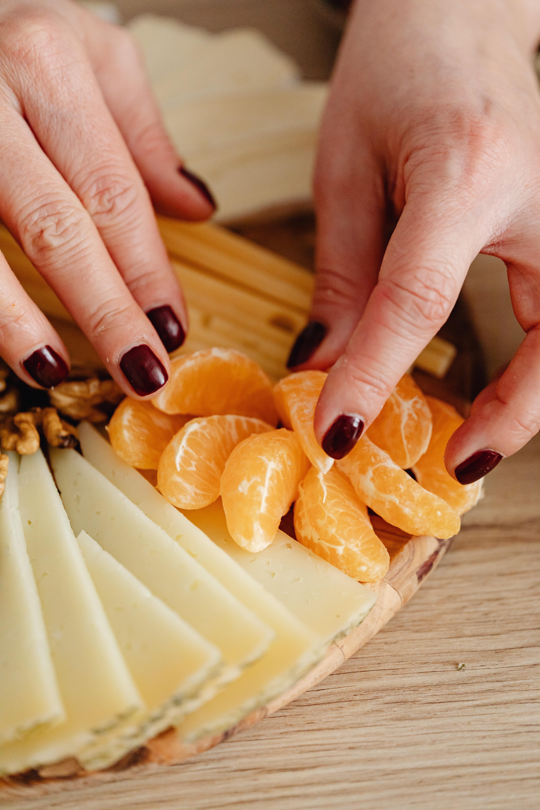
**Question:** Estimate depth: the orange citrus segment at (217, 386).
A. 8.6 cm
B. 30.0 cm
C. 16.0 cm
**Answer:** B

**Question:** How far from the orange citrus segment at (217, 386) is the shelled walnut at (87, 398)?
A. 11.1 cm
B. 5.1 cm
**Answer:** B

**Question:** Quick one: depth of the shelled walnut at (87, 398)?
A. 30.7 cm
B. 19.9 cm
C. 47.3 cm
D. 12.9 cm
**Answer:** A

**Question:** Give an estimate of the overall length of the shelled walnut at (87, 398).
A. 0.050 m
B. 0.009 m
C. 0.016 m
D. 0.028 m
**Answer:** D

